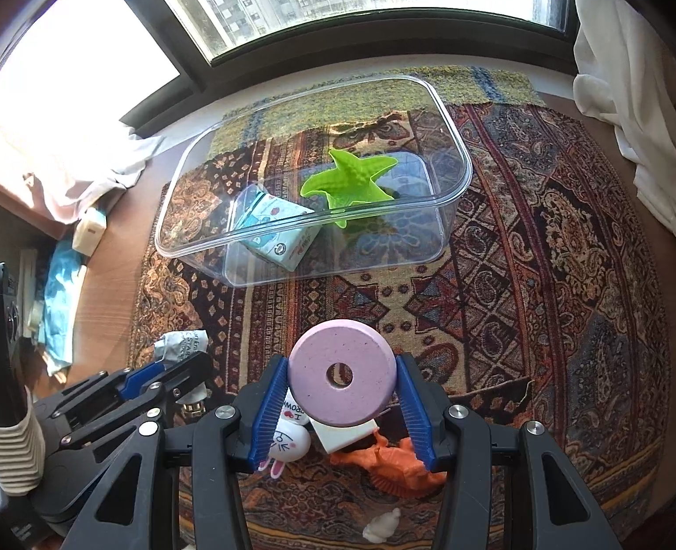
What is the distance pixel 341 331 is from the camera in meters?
0.109

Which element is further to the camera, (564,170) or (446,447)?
(564,170)

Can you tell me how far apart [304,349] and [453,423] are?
0.066 metres

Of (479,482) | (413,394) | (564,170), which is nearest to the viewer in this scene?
(479,482)

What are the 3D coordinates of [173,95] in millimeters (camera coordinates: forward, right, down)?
(404, -349, -382)

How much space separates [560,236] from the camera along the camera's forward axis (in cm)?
21.7

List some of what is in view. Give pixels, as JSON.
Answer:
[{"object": "green starfish toy", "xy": [350, 181]}, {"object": "crumpled silver tube", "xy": [181, 344]}, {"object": "white block", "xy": [344, 435]}, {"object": "orange toy", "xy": [394, 465]}, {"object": "clear plastic bin", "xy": [170, 247]}, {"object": "small carton", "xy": [280, 234]}]

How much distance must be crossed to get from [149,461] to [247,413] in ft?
0.120

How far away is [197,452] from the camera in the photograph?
5.2 centimetres

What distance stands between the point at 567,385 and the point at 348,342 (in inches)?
8.30

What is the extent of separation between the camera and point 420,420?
7.4 cm

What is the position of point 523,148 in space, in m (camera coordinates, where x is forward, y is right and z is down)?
(0.273, 0.246, -0.171)

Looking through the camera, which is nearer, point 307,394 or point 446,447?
point 446,447

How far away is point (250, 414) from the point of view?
2.93 inches

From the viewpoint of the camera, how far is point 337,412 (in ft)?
0.335

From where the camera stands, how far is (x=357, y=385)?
10.3 cm

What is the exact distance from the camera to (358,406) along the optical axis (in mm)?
101

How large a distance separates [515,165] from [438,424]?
0.322 metres
